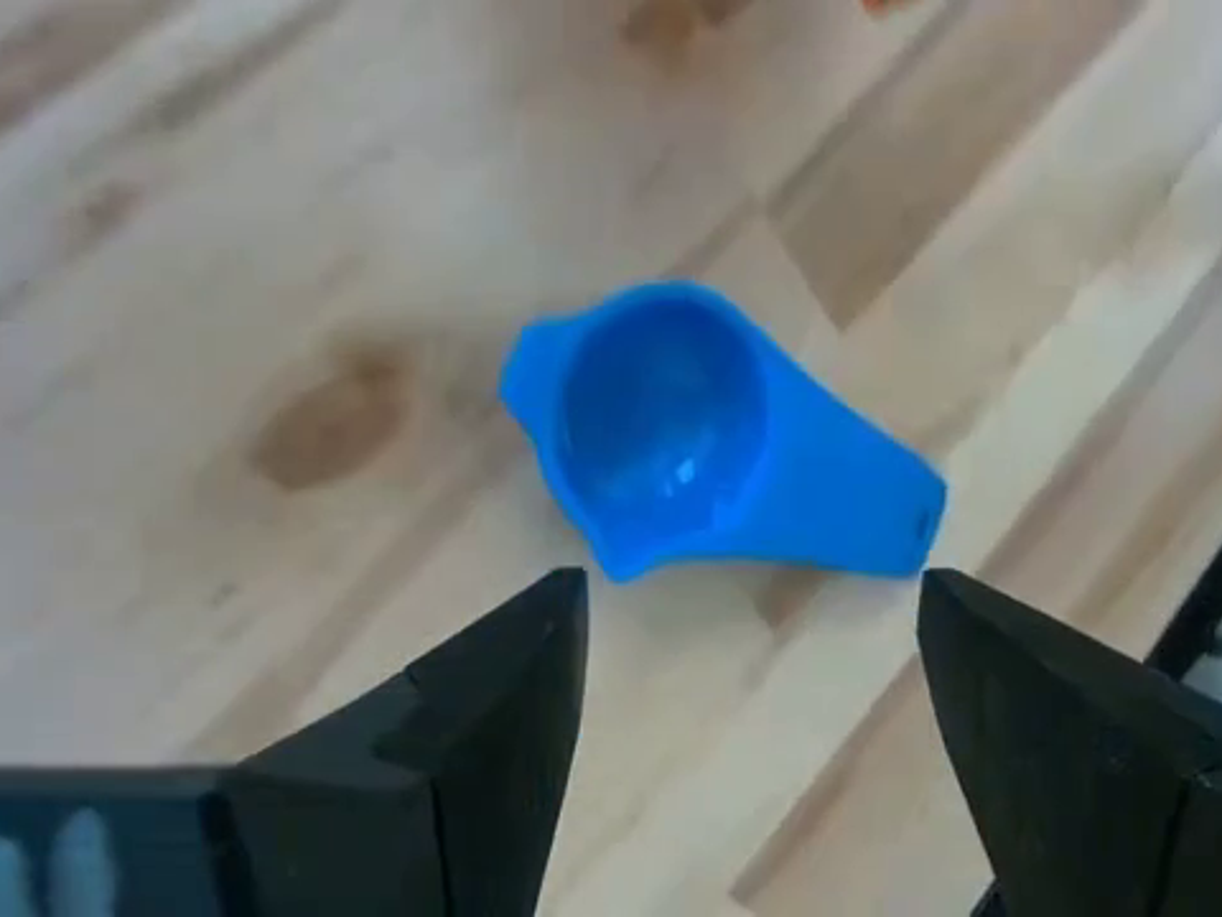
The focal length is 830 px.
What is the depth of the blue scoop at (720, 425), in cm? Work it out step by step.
True span ≈ 5.4 cm
Edges: (719, 296), (723, 558)
Span in the image = √((723 - 719)² + (558 - 296)²) = 262 px
Depth = focal length · true span / span in the image = 830 · 5.4 / 262 = 17.1 cm
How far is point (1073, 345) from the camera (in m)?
0.253
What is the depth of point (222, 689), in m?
0.152
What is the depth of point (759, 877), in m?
0.224
